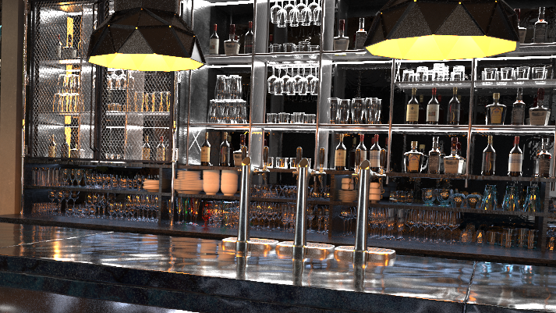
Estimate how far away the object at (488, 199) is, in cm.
494.4
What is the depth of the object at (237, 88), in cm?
602.9
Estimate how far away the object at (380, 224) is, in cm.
532.0
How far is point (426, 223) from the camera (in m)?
5.355
